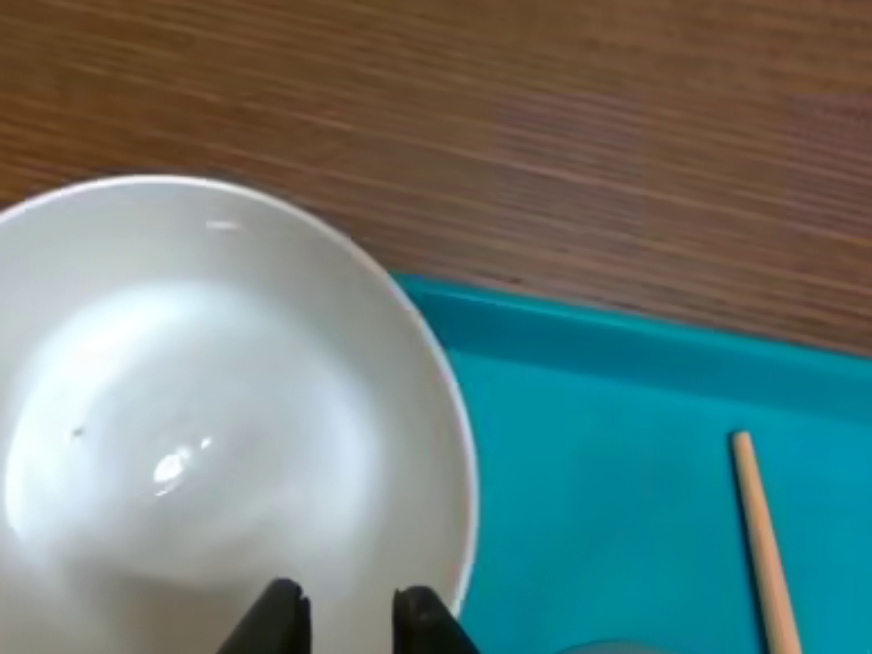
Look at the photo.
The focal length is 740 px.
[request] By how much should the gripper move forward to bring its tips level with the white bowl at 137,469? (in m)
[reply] about 0.074 m
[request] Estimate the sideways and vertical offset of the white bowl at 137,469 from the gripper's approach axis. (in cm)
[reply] left: 5.0 cm, then down: 2.8 cm
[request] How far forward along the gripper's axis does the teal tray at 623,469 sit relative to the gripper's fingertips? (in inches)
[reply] about 3.3 in
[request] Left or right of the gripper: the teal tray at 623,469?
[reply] right
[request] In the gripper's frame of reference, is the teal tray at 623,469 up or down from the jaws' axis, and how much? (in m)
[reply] down: 0.034 m
